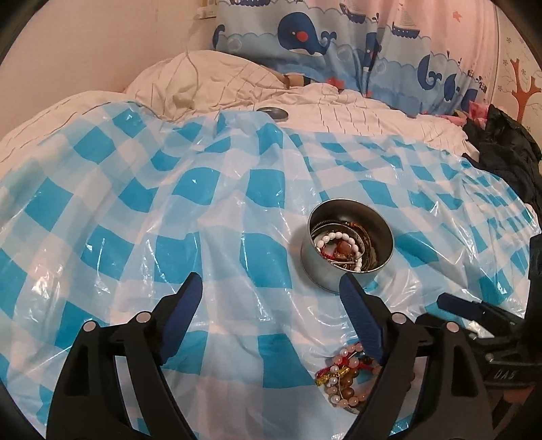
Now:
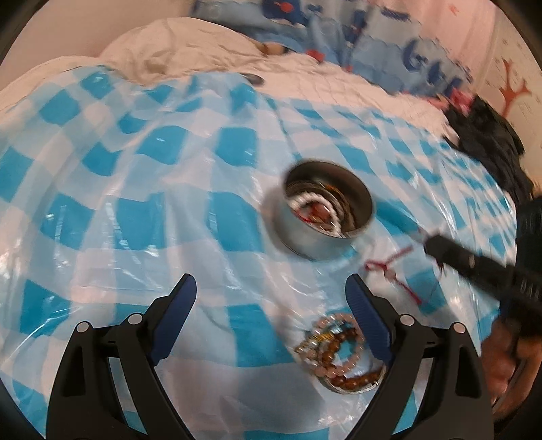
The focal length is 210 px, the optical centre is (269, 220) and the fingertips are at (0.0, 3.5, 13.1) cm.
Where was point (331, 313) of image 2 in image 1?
[352, 341]
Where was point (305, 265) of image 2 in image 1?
[330, 299]
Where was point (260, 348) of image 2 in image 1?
[285, 372]
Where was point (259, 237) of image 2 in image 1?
[288, 274]
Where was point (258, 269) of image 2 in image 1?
[287, 303]
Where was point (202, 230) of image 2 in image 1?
[236, 268]
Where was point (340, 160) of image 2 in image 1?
[363, 196]
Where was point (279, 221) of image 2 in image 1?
[305, 259]
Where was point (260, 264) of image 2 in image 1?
[289, 298]
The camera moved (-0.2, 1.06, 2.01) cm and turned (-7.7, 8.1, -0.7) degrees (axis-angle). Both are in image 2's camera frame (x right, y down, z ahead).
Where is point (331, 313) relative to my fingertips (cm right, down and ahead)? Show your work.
Match in image 1: (352, 341)
Lens distortion: too large to triangulate
Estimated depth ≈ 16.5 cm
Right of the camera ≈ 5.5 cm
Down from the camera ≈ 8.2 cm
Offset = (right, down, depth) - fingertips = (5.5, 8.2, 16.5) - (0.0, 3.5, 13.1) = (5.5, 4.7, 3.4) cm
Between the fingers? no
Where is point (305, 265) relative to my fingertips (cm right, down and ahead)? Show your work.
Match in image 1: (330, 299)
Lens distortion: small
With the camera's turn undone = (330, 299) rotated by (7.7, -8.1, 0.7) degrees = (296, 267)
Shift in x = 296 - 305 = -9 px, too small to triangulate
Estimated depth ≈ 19.6 cm
Right of the camera ≈ 3.5 cm
Down from the camera ≈ 4.4 cm
Offset = (right, down, depth) - fingertips = (3.5, 4.4, 19.6) - (0.0, 3.5, 13.1) = (3.5, 0.9, 6.5) cm
Between the fingers? no
